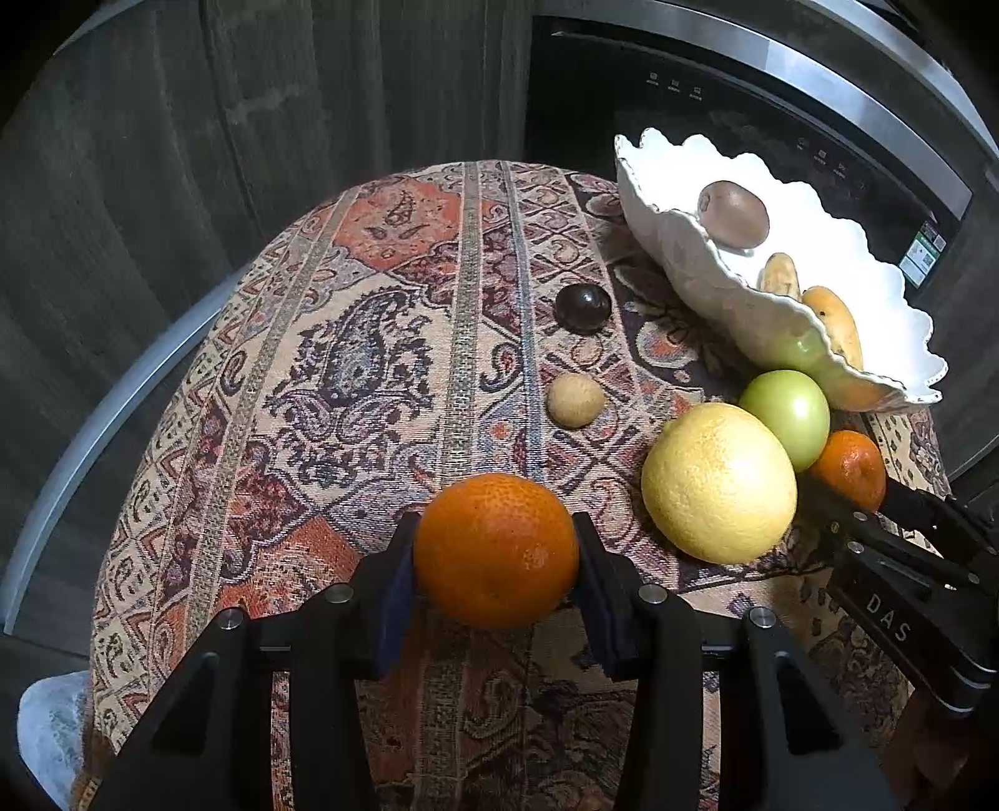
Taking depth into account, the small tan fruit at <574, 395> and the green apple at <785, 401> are 3.7 inches apart.
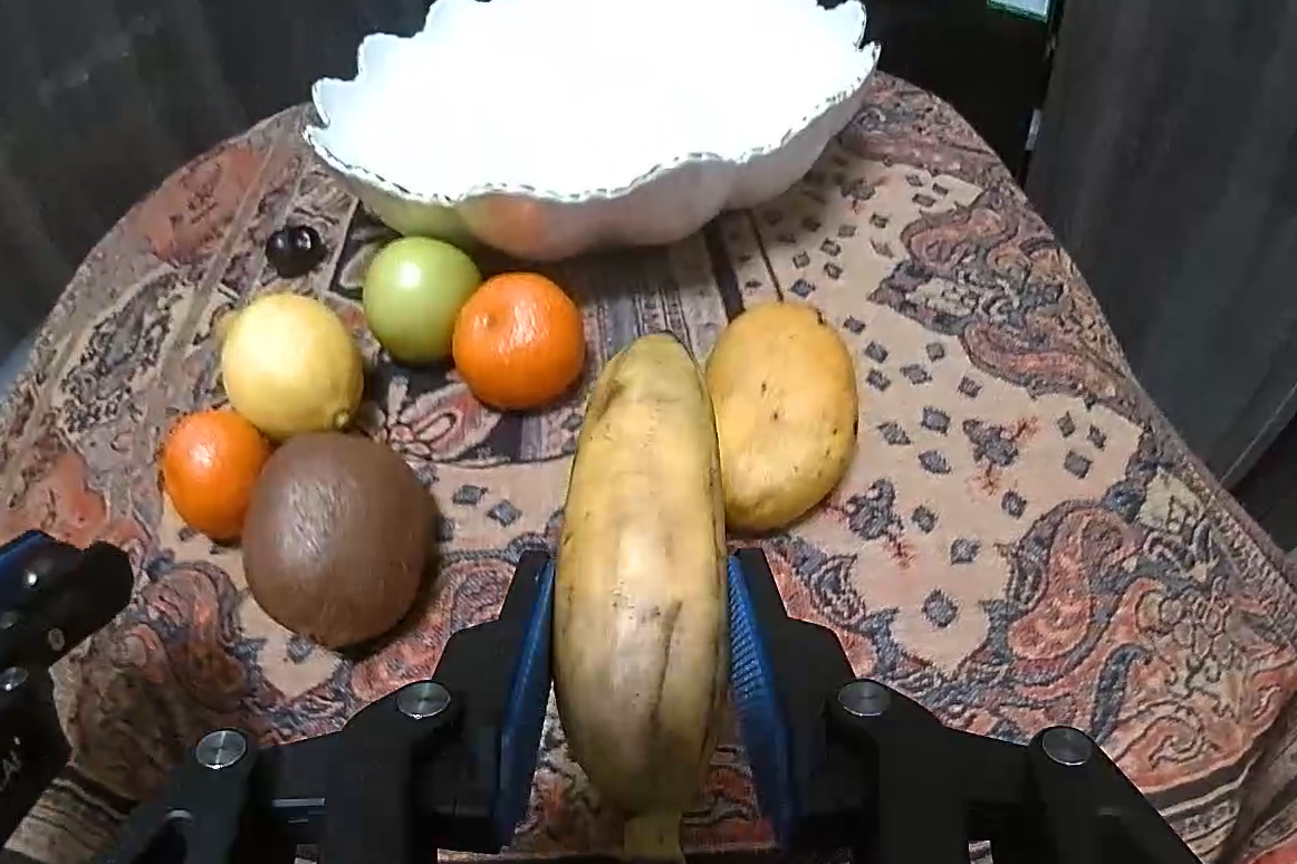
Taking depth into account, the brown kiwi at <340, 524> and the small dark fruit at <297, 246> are 7.8 inches apart.
